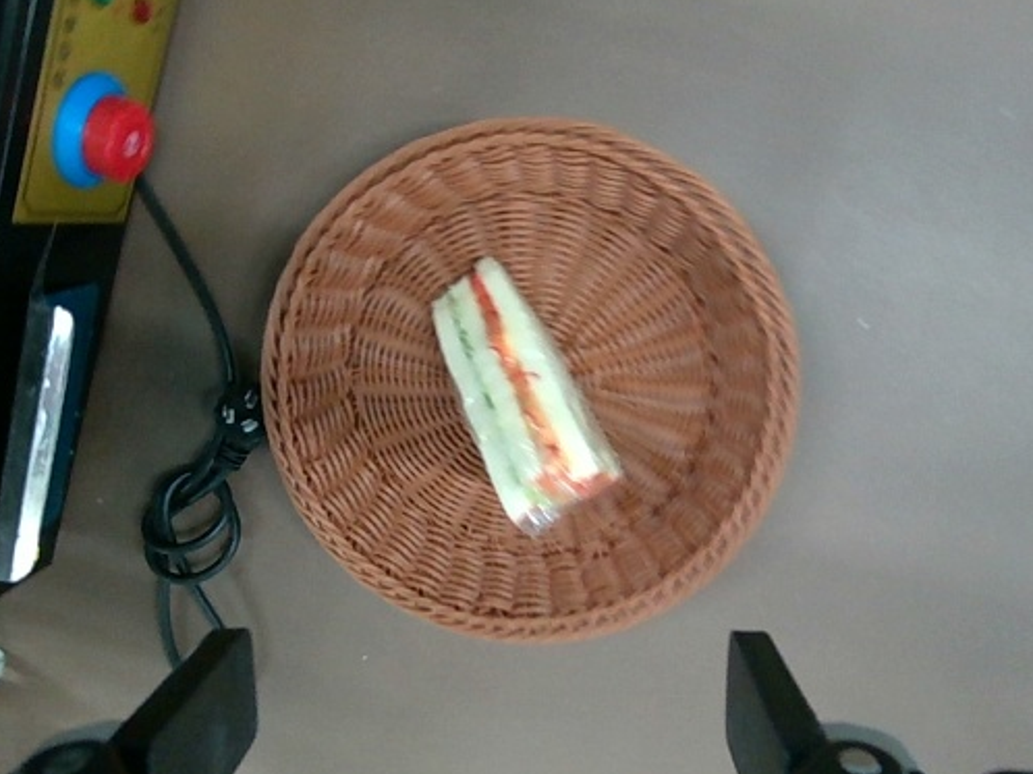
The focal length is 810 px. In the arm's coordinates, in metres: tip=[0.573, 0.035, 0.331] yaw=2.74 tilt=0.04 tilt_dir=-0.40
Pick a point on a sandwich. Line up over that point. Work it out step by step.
Sandwich: at (521, 401)
Going straight down, the gripper lands at: (546, 414)
Offset right in the image: about -0.013 m
Offset up in the image: about 0.004 m
Image right, in the arm's axes = (cos(yaw), sin(yaw)) = (cos(2.74), sin(2.74)) = (-0.920, 0.391)
Image up, in the arm's axes = (-sin(yaw), cos(yaw)) = (-0.391, -0.920)
Move = offset right * image right + offset up * image up = -0.013 * (-0.920, 0.391) + 0.004 * (-0.391, -0.920) = (0.010, -0.009) m
Goal = tip + move = (0.573, 0.035) + (0.010, -0.009) = (0.583, 0.026) m
Length of the move = sqrt(0.010^2 + (-0.009)^2) = 0.013 m
Lined up already (within 0.02 m)? 0.013 < 0.02, so yes
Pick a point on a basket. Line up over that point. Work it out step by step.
Basket: at (718, 268)
Going straight down, the gripper lands at: (546, 414)
Offset right in the image: about 0.091 m
Offset up in the image: about 0.067 m
Image right, in the arm's axes = (cos(yaw), sin(yaw)) = (cos(2.74), sin(2.74)) = (-0.920, 0.391)
Image up, in the arm's axes = (-sin(yaw), cos(yaw)) = (-0.391, -0.920)
Move = offset right * image right + offset up * image up = 0.091 * (-0.920, 0.391) + 0.067 * (-0.391, -0.920) = (-0.110, -0.026) m
Goal = tip + move = (0.573, 0.035) + (-0.110, -0.026) = (0.463, 0.009) m
Length of the move = sqrt((-0.110)^2 + (-0.026)^2) = 0.113 m
Lined up already (within 0.02 m)? 0.113 >= 0.02, so no
